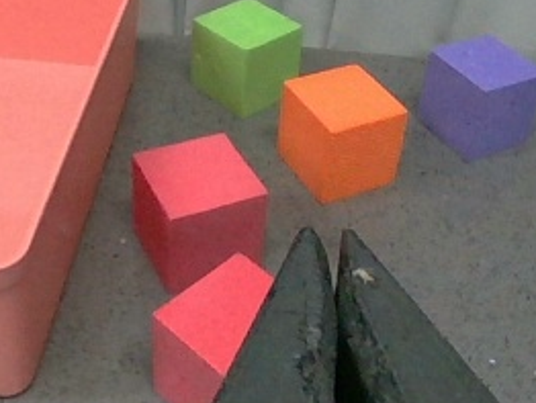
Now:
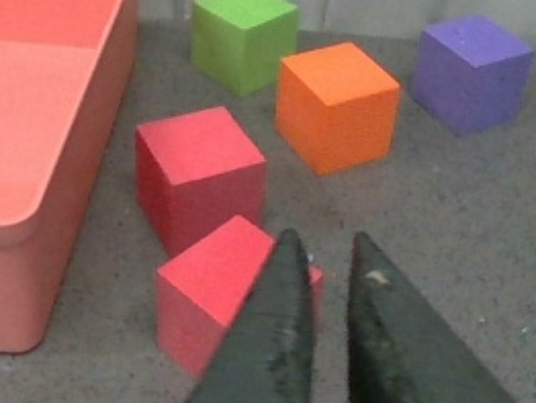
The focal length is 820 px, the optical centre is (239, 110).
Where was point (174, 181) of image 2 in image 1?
[172, 214]
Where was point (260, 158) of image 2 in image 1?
[262, 189]
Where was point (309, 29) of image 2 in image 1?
[313, 46]
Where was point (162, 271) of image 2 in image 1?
[158, 314]
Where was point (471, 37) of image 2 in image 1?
[481, 59]
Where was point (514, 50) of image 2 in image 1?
[525, 73]
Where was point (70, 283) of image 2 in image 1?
[63, 319]
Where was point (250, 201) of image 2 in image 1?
[251, 235]
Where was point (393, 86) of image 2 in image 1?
[400, 112]
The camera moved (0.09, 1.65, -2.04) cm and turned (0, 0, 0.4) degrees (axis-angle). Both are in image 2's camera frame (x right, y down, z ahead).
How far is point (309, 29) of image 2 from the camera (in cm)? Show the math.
Match in image 1: (313, 46)
Lens distortion: small
Corrected for the turn = (313, 46) rotated by (0, 0, -0.4) degrees = (313, 45)
Parallax in y = 45 - 29 = 16 px
Pixels from centre = 45 - 110 = -65 px
Depth = (focal length * move down - pixels from centre * move ahead) / parallax = (820 * 1.65 - (-65) * (-2.04)) / 16 = (1353 - 132.6) / 16 = 1220.4 / 16 = 76.3 cm
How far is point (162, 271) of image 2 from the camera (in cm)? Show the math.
Match in image 1: (158, 314)
Lens distortion: small
Corrected for the turn = (158, 314) rotated by (0, 0, -0.4) degrees = (159, 315)
Parallax in y = 315 - 271 = 44 px
Pixels from centre = 315 - 110 = 205 px
Depth = (focal length * move down - pixels from centre * move ahead) / parallax = (820 * 1.65 - 205 * (-2.04)) / 44 = (1353 - (-418.2)) / 44 = 1771.2 / 44 = 40.3 cm
